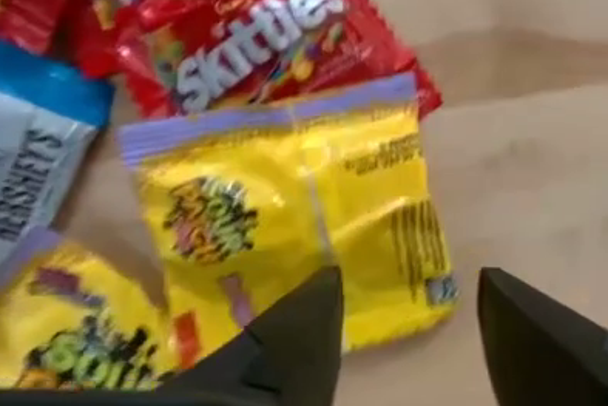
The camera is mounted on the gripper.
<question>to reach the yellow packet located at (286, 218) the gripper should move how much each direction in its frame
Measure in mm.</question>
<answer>left: 33 mm; up: 7 mm; forward: 28 mm</answer>
